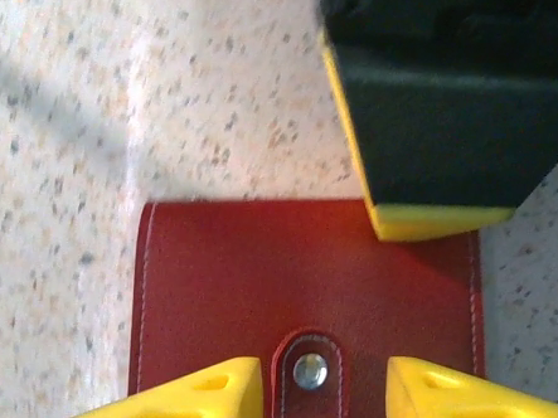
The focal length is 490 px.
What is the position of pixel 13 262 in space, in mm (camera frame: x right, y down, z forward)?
(-92, 19, 178)

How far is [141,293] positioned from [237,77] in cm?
7.9

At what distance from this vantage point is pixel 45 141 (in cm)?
18.0

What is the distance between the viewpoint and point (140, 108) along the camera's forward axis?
0.579 feet

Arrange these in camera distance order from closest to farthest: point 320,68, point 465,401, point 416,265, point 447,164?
point 465,401, point 447,164, point 416,265, point 320,68

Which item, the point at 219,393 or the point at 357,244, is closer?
the point at 219,393

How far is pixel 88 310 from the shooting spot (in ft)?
0.57

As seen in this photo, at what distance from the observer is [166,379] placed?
14.9 cm

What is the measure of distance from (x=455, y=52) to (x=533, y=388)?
0.389 feet

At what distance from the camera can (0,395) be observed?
0.18 metres

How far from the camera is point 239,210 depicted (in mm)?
156

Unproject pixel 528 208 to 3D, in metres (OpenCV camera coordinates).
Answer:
(0.083, 0.000, 0.159)

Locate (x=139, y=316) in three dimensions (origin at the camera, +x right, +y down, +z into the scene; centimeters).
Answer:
(-4.2, 3.3, 15.5)

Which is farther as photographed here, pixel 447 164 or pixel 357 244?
pixel 357 244

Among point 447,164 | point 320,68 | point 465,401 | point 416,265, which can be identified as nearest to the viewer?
point 465,401

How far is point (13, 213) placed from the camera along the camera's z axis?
179 mm

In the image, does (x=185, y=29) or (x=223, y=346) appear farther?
(x=185, y=29)

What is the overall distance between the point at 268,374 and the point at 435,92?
0.09 metres

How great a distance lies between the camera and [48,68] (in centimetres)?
18.1

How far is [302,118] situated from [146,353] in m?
0.09

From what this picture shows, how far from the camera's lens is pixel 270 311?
148mm

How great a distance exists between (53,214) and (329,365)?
0.11 meters

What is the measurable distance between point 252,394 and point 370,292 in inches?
2.79
